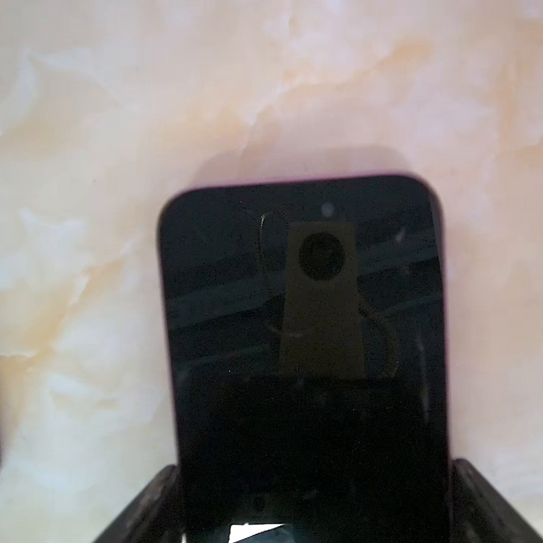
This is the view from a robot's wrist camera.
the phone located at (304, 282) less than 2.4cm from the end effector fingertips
no
